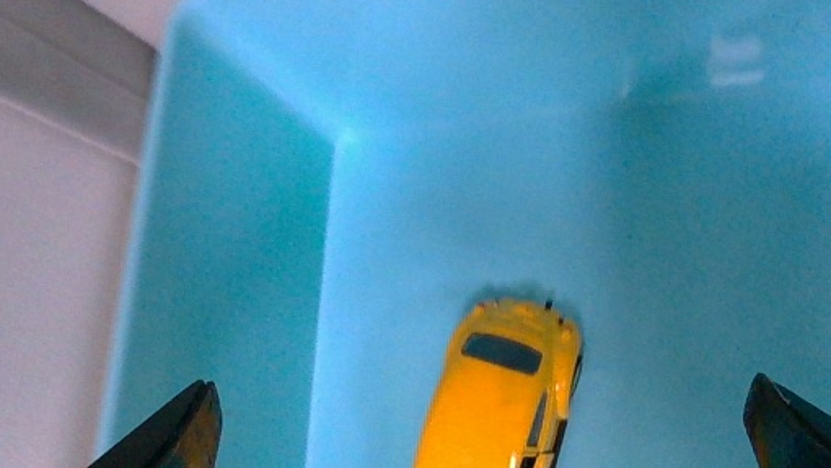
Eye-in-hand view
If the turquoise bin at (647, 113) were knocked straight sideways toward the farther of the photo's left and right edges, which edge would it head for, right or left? left
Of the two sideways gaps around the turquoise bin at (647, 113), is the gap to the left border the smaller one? no
